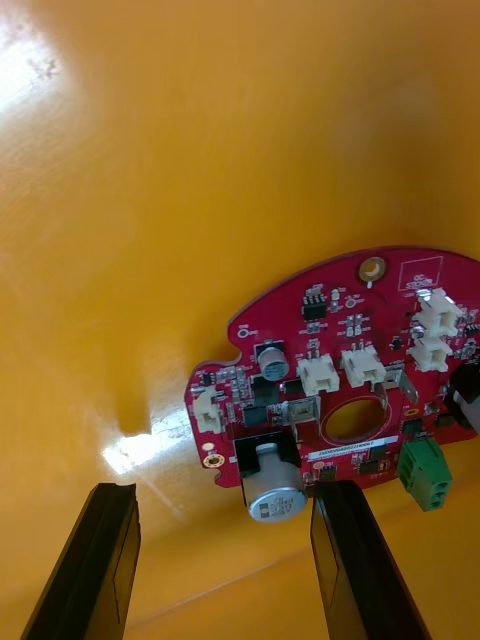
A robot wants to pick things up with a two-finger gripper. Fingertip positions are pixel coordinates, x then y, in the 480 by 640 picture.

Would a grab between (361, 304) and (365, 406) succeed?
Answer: Yes

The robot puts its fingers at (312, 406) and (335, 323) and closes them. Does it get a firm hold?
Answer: Yes

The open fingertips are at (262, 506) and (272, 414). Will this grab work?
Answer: Yes

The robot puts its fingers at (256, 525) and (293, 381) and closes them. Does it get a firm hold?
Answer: Yes

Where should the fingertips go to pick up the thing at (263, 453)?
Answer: [[200, 482], [337, 447]]

